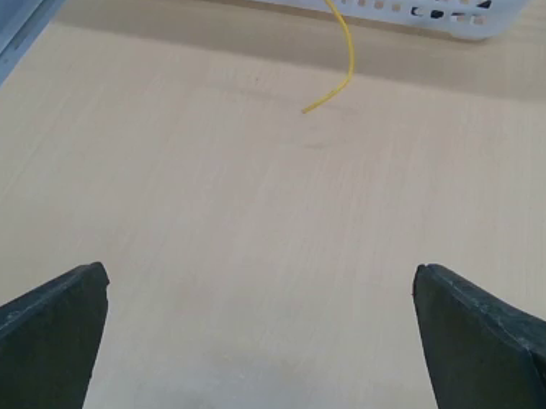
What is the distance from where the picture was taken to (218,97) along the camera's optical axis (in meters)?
0.294

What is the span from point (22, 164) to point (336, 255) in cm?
15.7

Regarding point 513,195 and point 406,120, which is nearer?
point 513,195

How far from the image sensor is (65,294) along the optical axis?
0.409ft

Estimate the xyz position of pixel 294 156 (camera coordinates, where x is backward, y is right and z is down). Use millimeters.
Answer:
(-271, 10, -23)

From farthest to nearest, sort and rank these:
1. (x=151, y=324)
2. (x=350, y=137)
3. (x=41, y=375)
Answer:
(x=350, y=137)
(x=151, y=324)
(x=41, y=375)

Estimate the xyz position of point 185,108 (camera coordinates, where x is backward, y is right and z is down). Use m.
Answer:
(-0.290, -0.045, -0.049)

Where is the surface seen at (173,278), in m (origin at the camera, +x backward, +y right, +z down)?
(-0.238, -0.042, 0.031)

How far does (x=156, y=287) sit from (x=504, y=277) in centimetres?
14.6

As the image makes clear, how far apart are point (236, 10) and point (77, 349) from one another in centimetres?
24.8

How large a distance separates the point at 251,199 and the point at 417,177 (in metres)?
0.078

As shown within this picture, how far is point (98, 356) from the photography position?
0.723 ft

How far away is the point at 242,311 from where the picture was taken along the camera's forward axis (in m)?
0.229

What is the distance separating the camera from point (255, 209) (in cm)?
25.6

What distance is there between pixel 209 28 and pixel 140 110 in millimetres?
69

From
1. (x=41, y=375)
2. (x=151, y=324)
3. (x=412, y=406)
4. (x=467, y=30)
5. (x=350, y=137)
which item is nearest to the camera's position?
(x=41, y=375)

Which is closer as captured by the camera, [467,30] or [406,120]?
[406,120]

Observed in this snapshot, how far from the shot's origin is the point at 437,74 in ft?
0.975

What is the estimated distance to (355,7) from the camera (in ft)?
1.009

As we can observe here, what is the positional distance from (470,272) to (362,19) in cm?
16.4

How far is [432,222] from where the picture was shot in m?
0.248

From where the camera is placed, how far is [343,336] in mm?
222

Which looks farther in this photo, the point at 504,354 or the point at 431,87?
the point at 431,87
